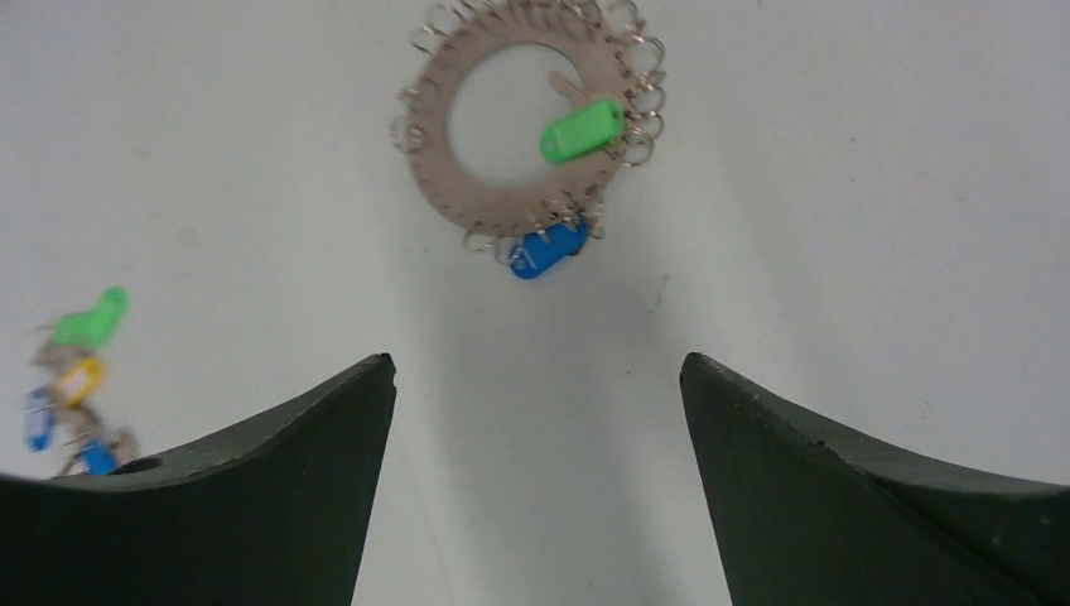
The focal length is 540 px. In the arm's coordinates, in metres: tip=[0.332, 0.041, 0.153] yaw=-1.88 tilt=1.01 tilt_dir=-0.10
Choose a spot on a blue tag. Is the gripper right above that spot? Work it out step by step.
Blue tag: at (549, 249)
Where the gripper would land: (628, 362)
Error right in the picture ≈ -0.040 m
Error up in the picture ≈ 0.061 m
Picture right, in the arm's axes = (cos(yaw), sin(yaw)) = (cos(-1.88), sin(-1.88)) = (-0.304, -0.953)
Picture up, in the arm's axes = (-sin(yaw), cos(yaw)) = (0.953, -0.304)
Move = error right * picture right + error up * picture up = -0.040 * (-0.304, -0.953) + 0.061 * (0.953, -0.304) = (0.070, 0.020) m
New position = tip + move = (0.332, 0.041) + (0.070, 0.020) = (0.402, 0.061) m
Length of the move = sqrt(0.070^2 + 0.020^2) = 0.073 m
Lined up (within 0.02 m)? 0.073 >= 0.02, so no
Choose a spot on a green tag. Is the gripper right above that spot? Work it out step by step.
Green tag: at (582, 131)
Where the gripper would land: (628, 362)
Error right in the picture ≈ -0.019 m
Error up in the picture ≈ 0.121 m
Picture right, in the arm's axes = (cos(yaw), sin(yaw)) = (cos(-1.88), sin(-1.88)) = (-0.304, -0.953)
Picture up, in the arm's axes = (-sin(yaw), cos(yaw)) = (0.953, -0.304)
Move = error right * picture right + error up * picture up = -0.019 * (-0.304, -0.953) + 0.121 * (0.953, -0.304) = (0.121, -0.019) m
New position = tip + move = (0.332, 0.041) + (0.121, -0.019) = (0.453, 0.022) m
Length of the move = sqrt(0.121^2 + (-0.019)^2) = 0.122 m
Lined up (within 0.02 m)? 0.122 >= 0.02, so no
